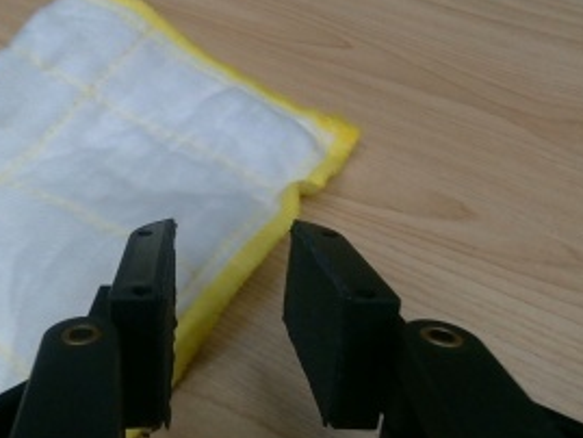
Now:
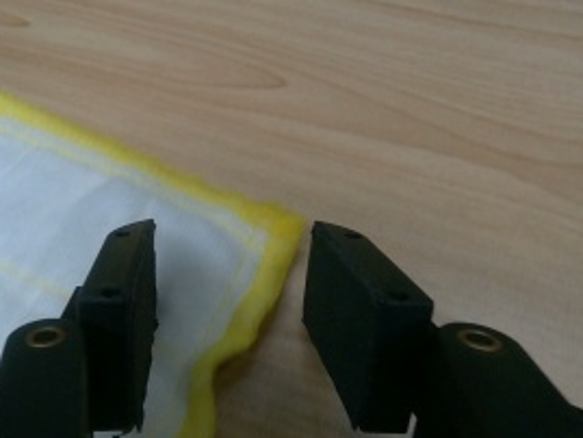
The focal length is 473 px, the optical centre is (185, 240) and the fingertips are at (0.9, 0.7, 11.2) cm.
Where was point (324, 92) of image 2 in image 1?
[378, 54]
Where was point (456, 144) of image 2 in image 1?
[470, 97]
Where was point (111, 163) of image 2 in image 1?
[229, 79]
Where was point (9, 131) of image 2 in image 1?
[161, 42]
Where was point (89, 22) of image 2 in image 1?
out of view
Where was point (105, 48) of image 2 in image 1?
[218, 8]
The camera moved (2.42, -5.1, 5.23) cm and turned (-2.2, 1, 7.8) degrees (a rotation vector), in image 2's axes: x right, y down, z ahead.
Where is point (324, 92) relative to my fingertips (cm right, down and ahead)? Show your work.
Same point in image 1: (378, 54)
Lens distortion: small
Without the rotation = (378, 54) rotated by (2.2, -1, -7.8) degrees = (343, 10)
Disparity in y = 10 - 92 = -82 px
Pixels from centre = 10 - 240 = -230 px
Depth = (focal length · move down - pixels from centre · move ahead) / disparity = (473 · (-5.1) - (-230) · 5.23) / (-82) = (-2412.3 - (-1202.9)) / (-82) = -1209.4 / (-82) = 14.7 cm
Right of the camera = (x - centre x) · depth / focal length = (324 - 185) · 14.7 / 473 = 4.3 cm
Down from the camera = (y - centre y) · depth / focal length = (92 - 240) · 14.7 / 473 = -4.6 cm
Offset = (right, down, depth) - fingertips = (4.3, -4.6, 14.7) - (0.9, 0.7, 11.2) = (3.4, -5.3, 3.5) cm
If I closed now, would that point be between the fingertips? no
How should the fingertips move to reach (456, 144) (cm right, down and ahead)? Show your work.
Same point in image 1: (470, 97)
Lens distortion: small
Without the rotation = (470, 97) rotated by (2.2, -1, -7.8) degrees = (439, 41)
Disparity in y = 41 - 144 = -103 px
Pixels from centre = 41 - 240 = -199 px
Depth = (focal length · move down - pixels from centre · move ahead) / disparity = (473 · (-5.1) - (-199) · 5.23) / (-103) = (-2412.3 - (-1040.77)) / (-103) = -1371.53 / (-103) = 13.3 cm
Right of the camera = (x - centre x) · depth / focal length = (456 - 185) · 13.3 / 473 = 7.6 cm
Down from the camera = (y - centre y) · depth / focal length = (144 - 240) · 13.3 / 473 = -2.7 cm
Offset = (right, down, depth) - fingertips = (7.6, -2.7, 13.3) - (0.9, 0.7, 11.2) = (6.7, -3.4, 2.1) cm
If I closed now, would that point be between the fingertips? no
